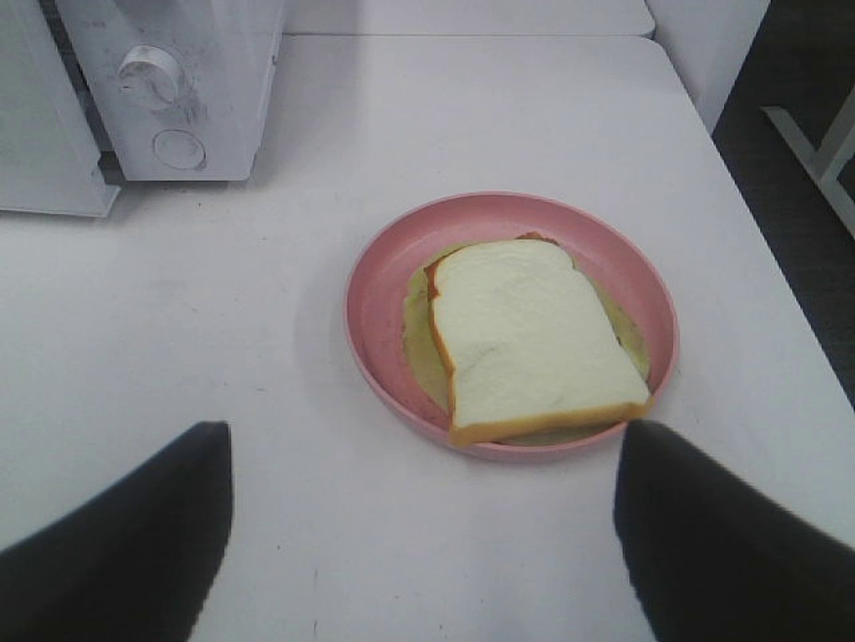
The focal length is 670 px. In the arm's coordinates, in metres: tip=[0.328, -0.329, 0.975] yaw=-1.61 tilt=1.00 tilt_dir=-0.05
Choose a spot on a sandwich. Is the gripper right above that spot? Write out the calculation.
Sandwich: at (528, 336)
Spot straight below the gripper: below the image
Offset right in the image: about 0.068 m
Offset up in the image: about 0.160 m
Image right, in the arm's axes = (cos(yaw), sin(yaw)) = (cos(-1.61), sin(-1.61)) = (-0.039, -0.999)
Image up, in the arm's axes = (-sin(yaw), cos(yaw)) = (0.999, -0.039)
Move = offset right * image right + offset up * image up = 0.068 * (-0.039, -0.999) + 0.160 * (0.999, -0.039) = (0.157, -0.074) m
Target = tip + move = (0.328, -0.329) + (0.157, -0.074) = (0.485, -0.403) m
Distance to move = sqrt(0.157^2 + (-0.074)^2) = 0.174 m
Lined up (within 0.02 m)? 0.174 >= 0.02, so no
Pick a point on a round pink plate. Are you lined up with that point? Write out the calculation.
Round pink plate: at (376, 296)
Spot straight below the gripper: below the image
Offset right in the image: about -0.022 m
Offset up in the image: about 0.221 m
Image right, in the arm's axes = (cos(yaw), sin(yaw)) = (cos(-1.61), sin(-1.61)) = (-0.039, -0.999)
Image up, in the arm's axes = (-sin(yaw), cos(yaw)) = (0.999, -0.039)
Move = offset right * image right + offset up * image up = -0.022 * (-0.039, -0.999) + 0.221 * (0.999, -0.039) = (0.222, 0.013) m
Target = tip + move = (0.328, -0.329) + (0.222, 0.013) = (0.550, -0.316) m
Distance to move = sqrt(0.222^2 + 0.013^2) = 0.222 m
Lined up (within 0.02 m)? 0.222 >= 0.02, so no
